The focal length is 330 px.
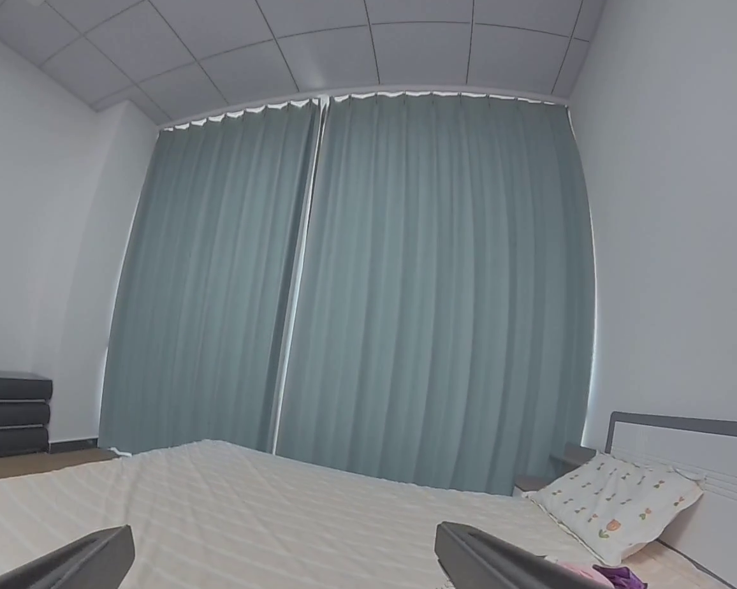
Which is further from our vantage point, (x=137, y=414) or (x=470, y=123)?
(x=470, y=123)

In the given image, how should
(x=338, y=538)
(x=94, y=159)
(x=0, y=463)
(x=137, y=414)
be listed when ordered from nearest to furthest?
1. (x=338, y=538)
2. (x=0, y=463)
3. (x=137, y=414)
4. (x=94, y=159)

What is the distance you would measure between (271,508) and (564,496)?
1.186 m

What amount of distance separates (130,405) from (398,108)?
293.2cm

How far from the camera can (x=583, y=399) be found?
1.742 m

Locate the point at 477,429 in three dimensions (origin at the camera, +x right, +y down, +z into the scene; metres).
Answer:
(0.629, 0.714, 1.745)

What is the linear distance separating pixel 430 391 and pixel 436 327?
1.163ft

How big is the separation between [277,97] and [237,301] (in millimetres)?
1687

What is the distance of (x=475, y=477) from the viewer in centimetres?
166.8

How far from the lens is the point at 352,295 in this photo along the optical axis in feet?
6.585

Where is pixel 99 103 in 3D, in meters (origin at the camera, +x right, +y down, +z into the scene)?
(-2.151, -1.830, 2.146)

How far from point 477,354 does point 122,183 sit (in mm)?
2892

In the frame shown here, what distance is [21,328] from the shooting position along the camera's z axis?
1571 millimetres

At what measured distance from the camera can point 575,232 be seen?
2.006 metres

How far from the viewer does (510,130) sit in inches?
87.62

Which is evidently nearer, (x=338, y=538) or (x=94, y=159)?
(x=338, y=538)

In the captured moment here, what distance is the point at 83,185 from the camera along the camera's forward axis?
1991 mm

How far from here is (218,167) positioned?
7.865ft

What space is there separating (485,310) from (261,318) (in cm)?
134.1

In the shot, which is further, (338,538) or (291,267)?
(291,267)

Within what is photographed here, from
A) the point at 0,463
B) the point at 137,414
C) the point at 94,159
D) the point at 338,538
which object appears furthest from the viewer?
the point at 94,159

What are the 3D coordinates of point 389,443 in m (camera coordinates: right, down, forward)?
(0.146, 0.823, 1.757)

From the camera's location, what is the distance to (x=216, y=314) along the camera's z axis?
205.6 cm
